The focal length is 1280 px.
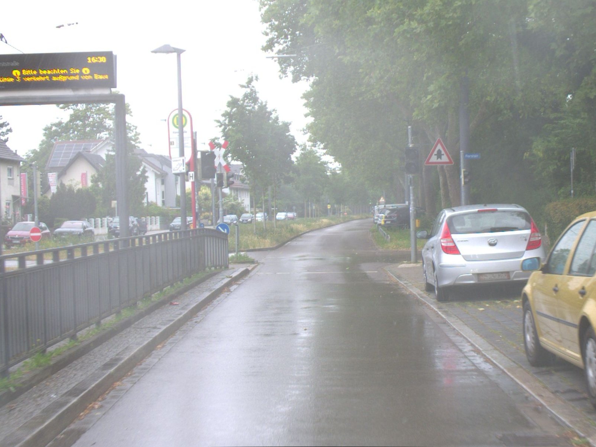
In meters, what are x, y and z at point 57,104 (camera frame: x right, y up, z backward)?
(-3.14, 1.55, -16.64)

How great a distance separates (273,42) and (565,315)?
133 ft

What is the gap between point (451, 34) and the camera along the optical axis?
27.6m

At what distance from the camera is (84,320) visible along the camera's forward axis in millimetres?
12574

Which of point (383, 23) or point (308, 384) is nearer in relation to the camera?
point (308, 384)

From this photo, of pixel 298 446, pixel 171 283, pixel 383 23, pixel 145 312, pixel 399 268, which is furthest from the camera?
pixel 399 268

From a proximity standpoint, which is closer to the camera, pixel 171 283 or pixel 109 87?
pixel 109 87

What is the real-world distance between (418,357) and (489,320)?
18.2 metres

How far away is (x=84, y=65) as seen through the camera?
54.5 feet

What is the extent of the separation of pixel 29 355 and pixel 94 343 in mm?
2683

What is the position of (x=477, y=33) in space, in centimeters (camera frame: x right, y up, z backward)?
(374, 393, -2655)

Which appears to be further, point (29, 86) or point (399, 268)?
point (399, 268)

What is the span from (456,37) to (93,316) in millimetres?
15235

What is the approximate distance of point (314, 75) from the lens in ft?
190

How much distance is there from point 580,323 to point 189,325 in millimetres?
8191

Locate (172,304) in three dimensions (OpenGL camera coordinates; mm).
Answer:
(-1834, -1170, -18651)

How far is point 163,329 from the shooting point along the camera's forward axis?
15566 millimetres

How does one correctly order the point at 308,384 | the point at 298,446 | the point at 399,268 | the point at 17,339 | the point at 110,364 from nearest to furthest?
1. the point at 298,446
2. the point at 17,339
3. the point at 308,384
4. the point at 110,364
5. the point at 399,268

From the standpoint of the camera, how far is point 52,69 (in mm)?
16560

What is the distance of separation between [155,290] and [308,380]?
6.67 metres

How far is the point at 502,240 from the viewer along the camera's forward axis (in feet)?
63.4

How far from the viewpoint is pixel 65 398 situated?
9.83 meters

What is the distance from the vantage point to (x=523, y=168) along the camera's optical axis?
2306 inches
